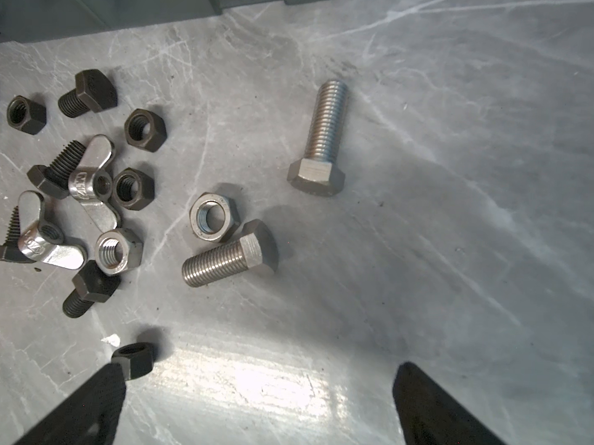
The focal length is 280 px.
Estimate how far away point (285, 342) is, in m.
0.148
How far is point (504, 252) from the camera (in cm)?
12.6
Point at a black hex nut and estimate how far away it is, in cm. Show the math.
Position in the image: (25, 111)
Endpoints: (7, 107), (45, 124)
Apparent size = √((45 − 7)² + (124 − 107)²) = 42 px
Physical size ≈ 2.7 cm
Distance from the camera = focal length × physical size / apparent size = 280 × 2.7 / 42 = 18.0 cm
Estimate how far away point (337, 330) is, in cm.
14.2
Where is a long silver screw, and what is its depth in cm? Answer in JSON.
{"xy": [316, 177], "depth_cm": 12.5}
